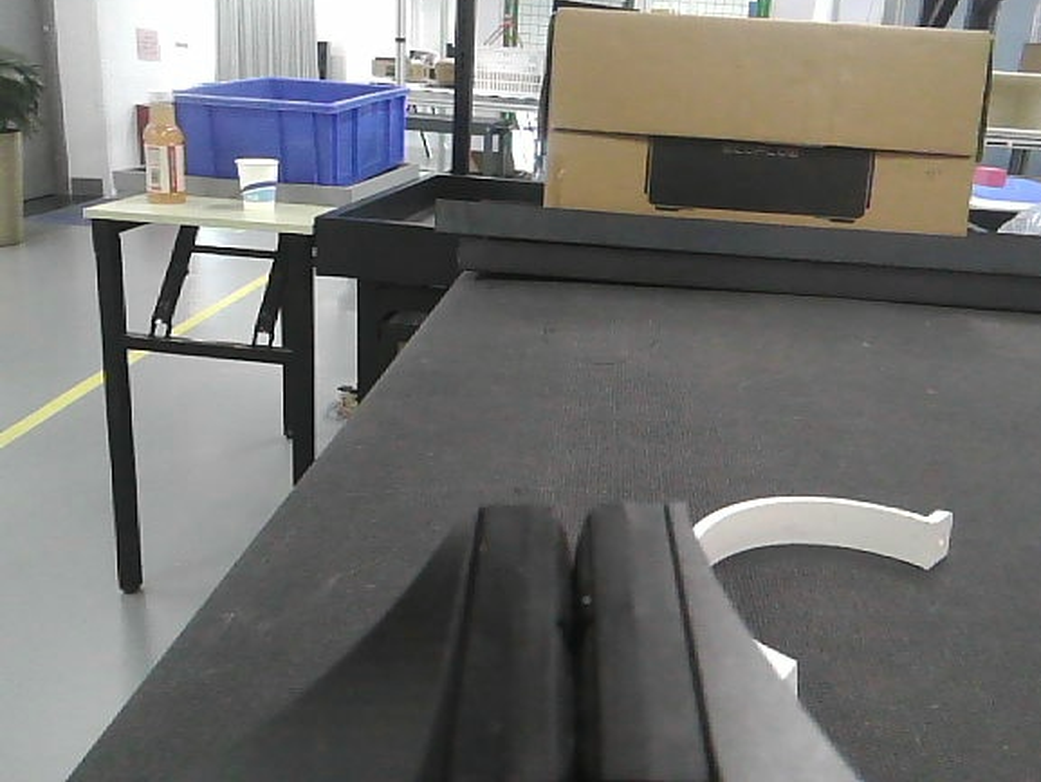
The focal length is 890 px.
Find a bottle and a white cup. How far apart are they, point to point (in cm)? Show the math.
Bottle: pixel (163, 136), depth ≈ 144.6 cm
White cup: pixel (258, 172), depth ≈ 146.5 cm
Offset across the image ≈ 15.7 cm
Depth offset = 146.5 - 144.6 = 1.9 cm
Total distance = sqrt(offset across the image^2 + depth offset^2) = sqrt(15.7^2 + 1.9^2) = 15.8 cm
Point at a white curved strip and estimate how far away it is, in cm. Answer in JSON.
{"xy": [776, 521], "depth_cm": 46.3}
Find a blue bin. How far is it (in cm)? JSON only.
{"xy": [334, 132], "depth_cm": 153.6}
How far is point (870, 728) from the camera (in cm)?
33.3
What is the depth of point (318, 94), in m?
1.89
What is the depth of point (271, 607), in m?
0.40
